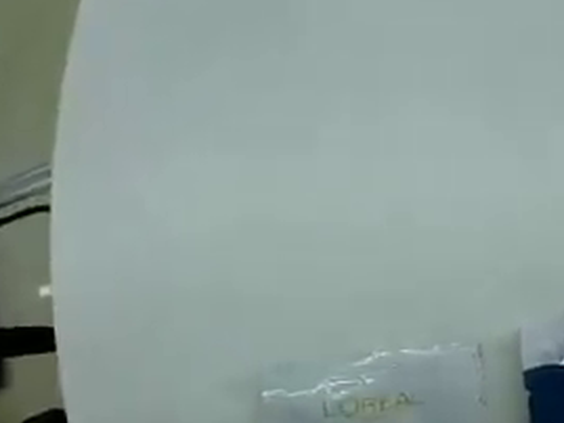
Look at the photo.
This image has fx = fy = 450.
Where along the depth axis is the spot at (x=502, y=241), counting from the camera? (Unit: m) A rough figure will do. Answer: ~0.12 m.
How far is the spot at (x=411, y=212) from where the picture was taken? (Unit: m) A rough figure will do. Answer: ~0.13 m.
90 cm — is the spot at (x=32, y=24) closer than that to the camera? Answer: No.
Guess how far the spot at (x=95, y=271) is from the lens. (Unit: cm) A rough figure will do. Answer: ~14 cm.
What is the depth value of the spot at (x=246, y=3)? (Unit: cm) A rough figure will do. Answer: ~15 cm.
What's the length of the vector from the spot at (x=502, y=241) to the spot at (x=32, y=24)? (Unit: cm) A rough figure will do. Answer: ~157 cm.
